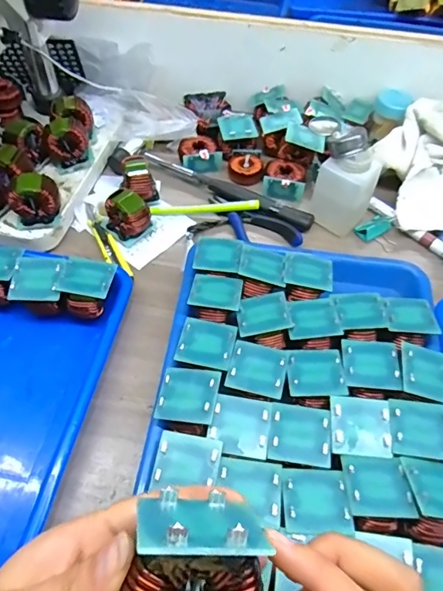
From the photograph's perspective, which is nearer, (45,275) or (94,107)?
(45,275)

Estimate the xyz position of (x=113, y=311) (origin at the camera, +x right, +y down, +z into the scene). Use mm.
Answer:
(-103, 15, 430)

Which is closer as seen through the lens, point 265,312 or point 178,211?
point 265,312

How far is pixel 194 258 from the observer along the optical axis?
45.3 centimetres

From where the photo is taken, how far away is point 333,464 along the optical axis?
0.34 meters

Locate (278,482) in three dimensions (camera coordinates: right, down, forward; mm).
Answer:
(41, 134, 324)

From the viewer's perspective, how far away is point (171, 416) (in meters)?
0.36

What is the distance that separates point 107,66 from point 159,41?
7.8cm

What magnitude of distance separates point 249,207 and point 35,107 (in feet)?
1.09

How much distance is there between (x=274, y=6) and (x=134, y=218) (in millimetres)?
555

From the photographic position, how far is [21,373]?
1.389ft

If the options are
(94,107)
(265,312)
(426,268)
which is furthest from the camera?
(94,107)

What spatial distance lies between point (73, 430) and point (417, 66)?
1.916 ft

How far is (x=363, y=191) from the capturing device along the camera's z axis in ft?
1.61

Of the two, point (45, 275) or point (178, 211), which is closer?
point (45, 275)

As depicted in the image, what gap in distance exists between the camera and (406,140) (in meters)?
0.56

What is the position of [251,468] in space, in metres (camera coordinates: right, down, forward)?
(0.022, 0.127, 0.331)

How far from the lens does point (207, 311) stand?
42.5 centimetres

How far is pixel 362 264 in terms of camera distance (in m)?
0.47

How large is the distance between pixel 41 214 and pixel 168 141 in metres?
0.22

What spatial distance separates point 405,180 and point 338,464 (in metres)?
0.35

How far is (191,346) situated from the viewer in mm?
391

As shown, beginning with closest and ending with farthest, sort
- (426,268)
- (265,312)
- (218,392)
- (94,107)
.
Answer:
(218,392)
(265,312)
(426,268)
(94,107)
